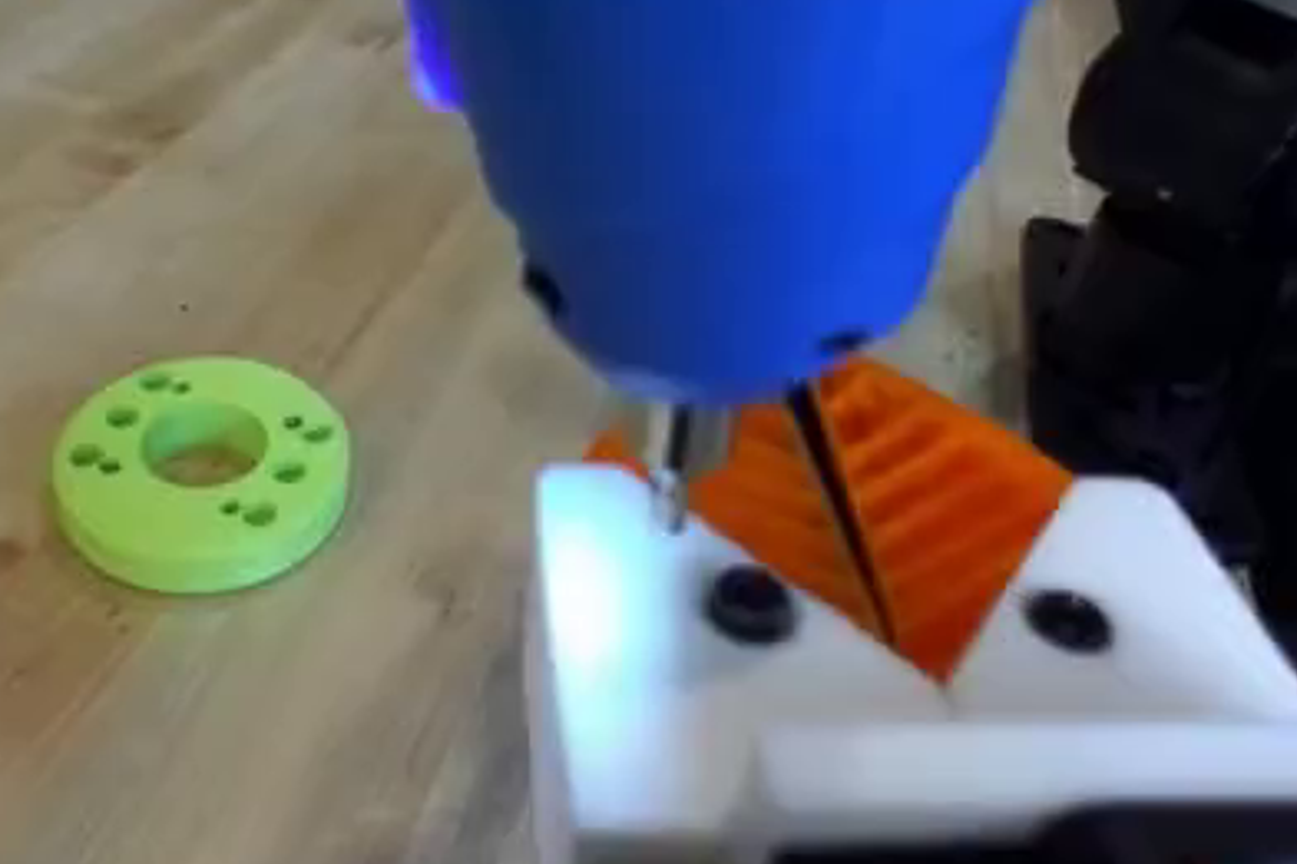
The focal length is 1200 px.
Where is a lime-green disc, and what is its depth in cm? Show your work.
Location: (206, 445)
Opposite edges: (54, 475), (345, 475)
Size in pixels = 345 - 54 = 291 px
Real size ≈ 8.5 cm
Depth = focal length · real size / size in pixels = 1200 · 8.5 / 291 = 35.1 cm
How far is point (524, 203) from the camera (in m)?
0.096
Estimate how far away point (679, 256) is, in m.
0.092
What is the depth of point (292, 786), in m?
0.301
